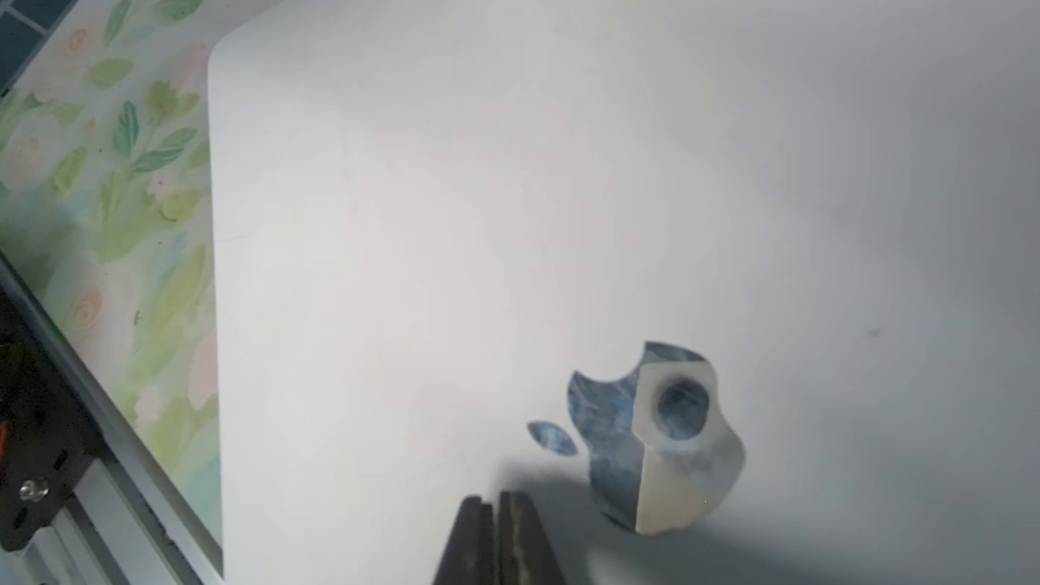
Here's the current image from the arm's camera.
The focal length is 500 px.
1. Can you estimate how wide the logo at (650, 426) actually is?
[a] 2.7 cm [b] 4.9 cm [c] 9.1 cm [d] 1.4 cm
[a]
